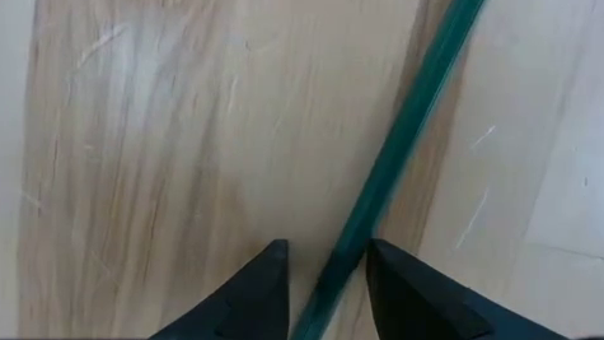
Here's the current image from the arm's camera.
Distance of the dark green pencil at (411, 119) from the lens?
approx. 9.8 cm
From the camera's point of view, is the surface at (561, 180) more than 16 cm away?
no
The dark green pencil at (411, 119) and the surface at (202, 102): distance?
approx. 4.9 cm
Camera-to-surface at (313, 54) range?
approx. 9.7 cm
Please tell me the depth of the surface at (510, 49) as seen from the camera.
approx. 9.9 cm
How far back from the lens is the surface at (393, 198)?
approx. 10.2 cm
